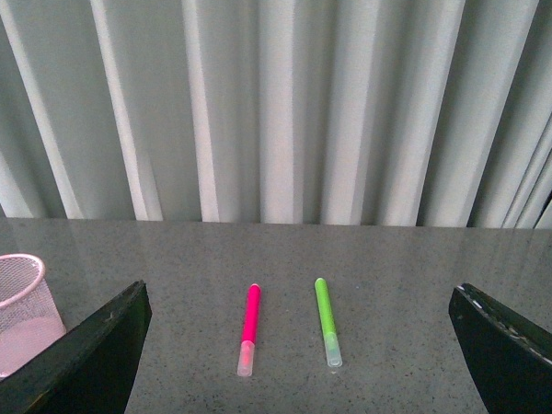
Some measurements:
(1) Can you see a pink cup?
Solution: yes
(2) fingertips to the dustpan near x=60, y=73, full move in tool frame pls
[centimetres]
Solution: I can't tell, because I don't see any dustpan.
